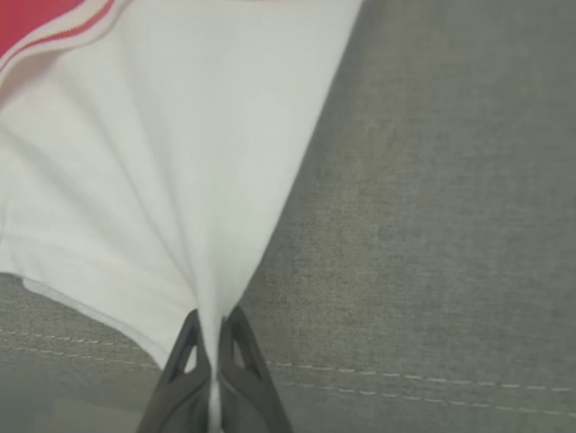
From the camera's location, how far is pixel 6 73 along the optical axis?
14.4 centimetres

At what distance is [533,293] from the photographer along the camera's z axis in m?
0.12

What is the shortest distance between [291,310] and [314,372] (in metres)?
0.02

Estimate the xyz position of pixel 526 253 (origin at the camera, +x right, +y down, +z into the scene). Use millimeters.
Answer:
(64, 11, 123)

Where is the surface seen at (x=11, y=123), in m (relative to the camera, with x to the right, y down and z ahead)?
(-0.102, -0.036, 0.143)

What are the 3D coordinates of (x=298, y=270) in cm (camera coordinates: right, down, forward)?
(0.3, 1.7, 12.7)

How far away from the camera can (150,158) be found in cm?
13.3

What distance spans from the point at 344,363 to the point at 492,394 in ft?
0.13

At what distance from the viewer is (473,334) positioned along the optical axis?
0.12 meters

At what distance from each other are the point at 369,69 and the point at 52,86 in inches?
4.29

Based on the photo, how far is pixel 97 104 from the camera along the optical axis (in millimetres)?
140

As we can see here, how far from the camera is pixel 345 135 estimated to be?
133 millimetres

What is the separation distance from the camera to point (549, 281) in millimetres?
122

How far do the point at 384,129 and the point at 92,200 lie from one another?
9.7 centimetres

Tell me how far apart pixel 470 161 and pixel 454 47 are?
0.03m

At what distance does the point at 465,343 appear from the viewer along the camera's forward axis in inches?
4.77

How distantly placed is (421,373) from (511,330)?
0.086 feet

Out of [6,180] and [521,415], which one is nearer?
[521,415]

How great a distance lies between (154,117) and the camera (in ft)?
0.44
